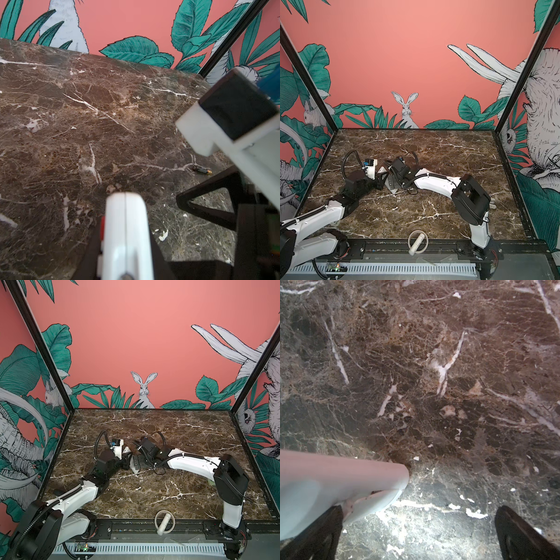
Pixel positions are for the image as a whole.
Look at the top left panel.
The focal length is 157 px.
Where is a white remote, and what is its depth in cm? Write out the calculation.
Location: (127, 233)
Opposite edges: (103, 235), (149, 235)
Size in pixels = 149 - 103 = 46 px
Actual size: about 2.0 cm
Distance = focal length * actual size / size in pixels = 157 * 2.0 / 46 = 6.8 cm
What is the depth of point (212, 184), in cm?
16.4
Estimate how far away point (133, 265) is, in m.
0.059
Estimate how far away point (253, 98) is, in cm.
8.0
